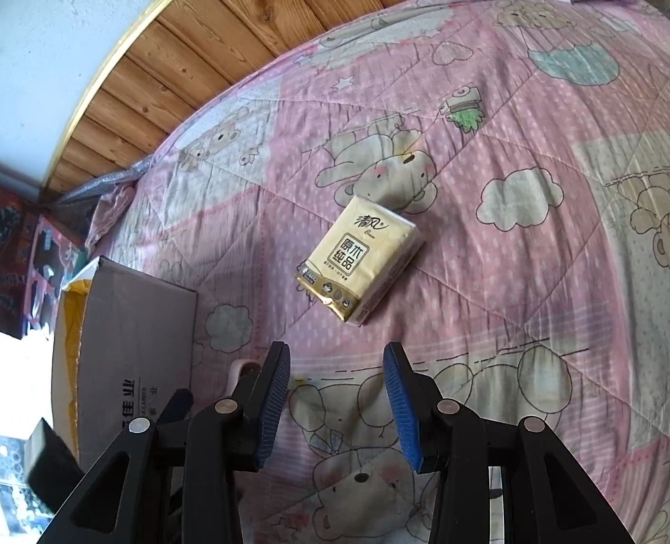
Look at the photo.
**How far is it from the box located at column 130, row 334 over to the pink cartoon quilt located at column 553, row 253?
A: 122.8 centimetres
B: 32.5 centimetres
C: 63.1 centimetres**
B

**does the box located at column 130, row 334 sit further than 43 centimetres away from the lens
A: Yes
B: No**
B

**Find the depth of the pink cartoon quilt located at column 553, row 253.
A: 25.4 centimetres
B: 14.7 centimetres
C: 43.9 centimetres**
B

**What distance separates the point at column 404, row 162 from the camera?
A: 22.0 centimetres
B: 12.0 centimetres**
A

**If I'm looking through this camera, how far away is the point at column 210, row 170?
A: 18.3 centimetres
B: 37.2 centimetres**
B

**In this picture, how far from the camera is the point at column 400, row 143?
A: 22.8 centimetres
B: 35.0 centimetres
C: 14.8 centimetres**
A

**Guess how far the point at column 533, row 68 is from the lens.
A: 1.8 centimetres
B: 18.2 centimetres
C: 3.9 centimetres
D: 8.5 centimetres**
B

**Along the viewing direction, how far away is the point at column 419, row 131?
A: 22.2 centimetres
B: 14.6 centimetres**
A

